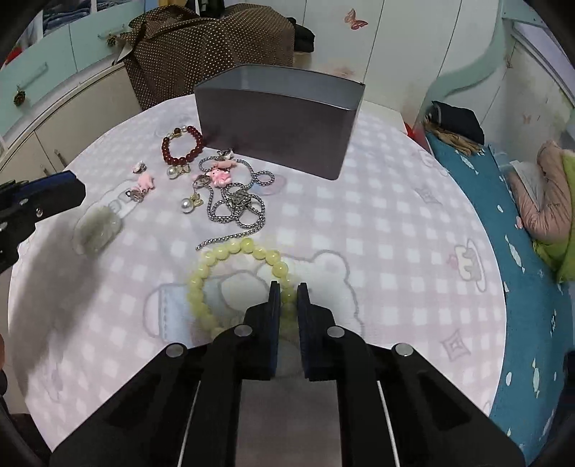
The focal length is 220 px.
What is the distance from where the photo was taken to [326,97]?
141 millimetres

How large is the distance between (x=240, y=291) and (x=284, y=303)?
0.03 metres

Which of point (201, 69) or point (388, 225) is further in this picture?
point (201, 69)

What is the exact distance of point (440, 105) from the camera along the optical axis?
0.78m

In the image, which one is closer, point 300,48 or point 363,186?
point 363,186

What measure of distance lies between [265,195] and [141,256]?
0.348 feet

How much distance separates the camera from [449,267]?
0.14m

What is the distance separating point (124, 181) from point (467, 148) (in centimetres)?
129.3

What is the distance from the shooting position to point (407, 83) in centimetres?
89.2

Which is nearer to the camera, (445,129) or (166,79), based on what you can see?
(166,79)

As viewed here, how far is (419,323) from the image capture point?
11.9cm

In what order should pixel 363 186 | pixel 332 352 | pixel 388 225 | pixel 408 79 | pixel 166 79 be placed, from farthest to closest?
pixel 408 79 → pixel 166 79 → pixel 363 186 → pixel 388 225 → pixel 332 352

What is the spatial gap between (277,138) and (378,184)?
0.10 metres

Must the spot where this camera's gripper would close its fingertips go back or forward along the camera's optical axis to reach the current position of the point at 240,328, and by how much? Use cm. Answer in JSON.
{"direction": "back", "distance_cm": 5.0}

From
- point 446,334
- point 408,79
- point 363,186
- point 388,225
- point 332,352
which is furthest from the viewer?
point 408,79

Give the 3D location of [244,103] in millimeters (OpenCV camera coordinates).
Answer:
(-34, -104, 153)

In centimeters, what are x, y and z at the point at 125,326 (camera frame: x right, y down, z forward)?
(-10.4, 5.9, 10.6)

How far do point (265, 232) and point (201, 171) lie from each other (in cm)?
9.0

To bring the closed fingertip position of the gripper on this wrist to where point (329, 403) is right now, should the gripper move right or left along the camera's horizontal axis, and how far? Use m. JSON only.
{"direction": "right", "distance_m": 0.021}

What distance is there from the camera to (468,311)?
0.12m

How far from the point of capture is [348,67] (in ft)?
3.12

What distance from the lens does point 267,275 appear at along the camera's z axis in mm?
135

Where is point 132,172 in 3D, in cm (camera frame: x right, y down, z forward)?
(-16.2, -6.4, 18.4)

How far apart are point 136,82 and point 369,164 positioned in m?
0.92

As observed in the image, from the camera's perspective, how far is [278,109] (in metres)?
0.15

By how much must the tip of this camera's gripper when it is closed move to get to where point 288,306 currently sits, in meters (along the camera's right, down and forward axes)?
(0.000, 0.006, -0.005)

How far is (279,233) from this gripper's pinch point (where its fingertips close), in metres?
0.04
